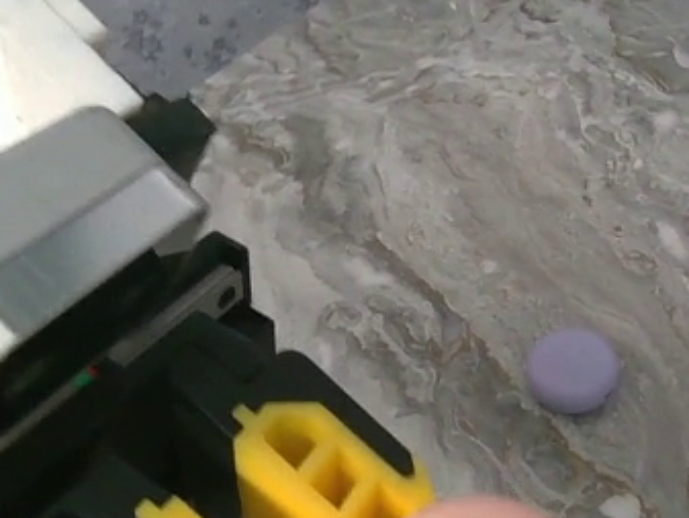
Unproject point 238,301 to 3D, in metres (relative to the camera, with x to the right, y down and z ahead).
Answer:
(-0.026, 0.011, 0.206)

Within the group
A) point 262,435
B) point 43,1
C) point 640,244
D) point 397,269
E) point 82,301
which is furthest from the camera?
point 397,269

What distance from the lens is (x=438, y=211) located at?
54.4 centimetres

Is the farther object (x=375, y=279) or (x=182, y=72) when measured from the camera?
(x=182, y=72)

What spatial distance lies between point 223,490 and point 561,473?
0.266m

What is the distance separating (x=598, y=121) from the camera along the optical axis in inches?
21.92

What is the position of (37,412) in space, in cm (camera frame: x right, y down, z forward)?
(-5.9, 3.0, 16.0)

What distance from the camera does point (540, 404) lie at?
426 mm

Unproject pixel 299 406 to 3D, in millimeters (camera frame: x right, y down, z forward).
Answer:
(-9, 31, 171)

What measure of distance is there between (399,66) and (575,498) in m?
0.401

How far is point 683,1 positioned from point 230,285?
559 mm

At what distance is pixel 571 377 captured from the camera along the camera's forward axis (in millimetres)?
414

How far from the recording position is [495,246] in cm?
51.0

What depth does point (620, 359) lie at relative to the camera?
1.407ft

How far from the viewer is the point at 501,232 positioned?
1.695ft

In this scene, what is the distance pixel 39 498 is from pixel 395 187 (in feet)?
1.439

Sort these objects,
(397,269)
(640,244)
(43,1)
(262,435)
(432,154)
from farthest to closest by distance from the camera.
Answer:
1. (432,154)
2. (397,269)
3. (640,244)
4. (262,435)
5. (43,1)

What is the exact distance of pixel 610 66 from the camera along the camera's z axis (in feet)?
1.945

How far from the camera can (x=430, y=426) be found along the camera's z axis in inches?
17.31

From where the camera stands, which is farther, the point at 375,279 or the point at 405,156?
the point at 405,156

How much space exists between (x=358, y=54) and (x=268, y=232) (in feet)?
0.672

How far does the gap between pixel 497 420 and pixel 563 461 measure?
1.71 inches

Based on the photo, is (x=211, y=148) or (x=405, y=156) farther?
(x=211, y=148)
